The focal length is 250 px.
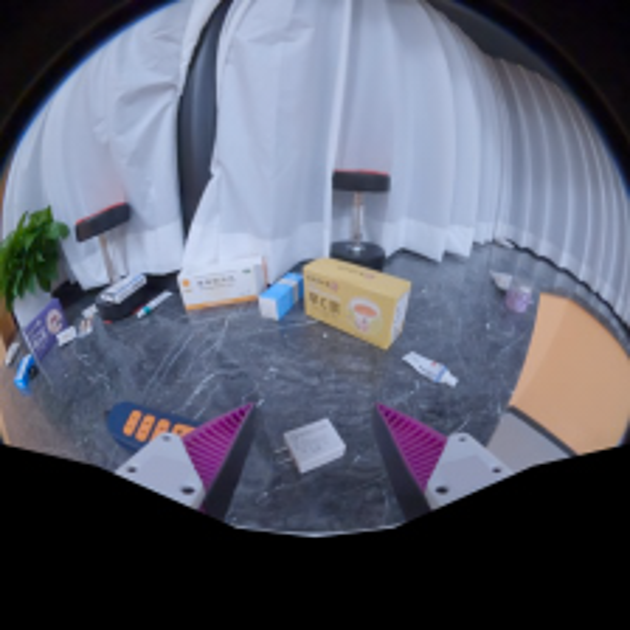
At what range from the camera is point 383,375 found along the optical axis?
0.339 m

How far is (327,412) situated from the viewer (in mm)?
289

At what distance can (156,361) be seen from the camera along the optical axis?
35.4 centimetres

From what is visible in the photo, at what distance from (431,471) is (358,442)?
0.637ft

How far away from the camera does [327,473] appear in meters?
0.218

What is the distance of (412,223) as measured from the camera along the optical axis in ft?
2.373

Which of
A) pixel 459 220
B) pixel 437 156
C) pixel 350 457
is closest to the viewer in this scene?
pixel 350 457

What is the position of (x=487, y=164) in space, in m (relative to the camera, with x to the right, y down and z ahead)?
(0.772, -0.669, 0.722)

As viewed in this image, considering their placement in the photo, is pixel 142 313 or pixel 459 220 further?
pixel 459 220

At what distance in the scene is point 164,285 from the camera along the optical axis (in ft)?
1.827

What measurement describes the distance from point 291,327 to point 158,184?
43.2cm

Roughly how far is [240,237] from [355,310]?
30.0 cm

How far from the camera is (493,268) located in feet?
2.406

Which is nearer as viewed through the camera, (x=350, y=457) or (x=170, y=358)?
(x=350, y=457)

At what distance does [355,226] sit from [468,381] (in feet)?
1.557

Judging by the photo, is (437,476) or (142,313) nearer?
(437,476)

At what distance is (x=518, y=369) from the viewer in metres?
0.320

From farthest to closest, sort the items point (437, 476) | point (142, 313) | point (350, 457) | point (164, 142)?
1. point (142, 313)
2. point (164, 142)
3. point (350, 457)
4. point (437, 476)

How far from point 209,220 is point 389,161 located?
0.481 metres

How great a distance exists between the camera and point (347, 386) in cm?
32.4

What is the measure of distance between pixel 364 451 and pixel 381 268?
0.510 m

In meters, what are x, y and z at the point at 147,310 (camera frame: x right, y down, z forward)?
(-0.392, -0.008, 0.478)

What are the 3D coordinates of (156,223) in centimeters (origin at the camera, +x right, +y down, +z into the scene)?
(-36.1, -20.5, 44.3)
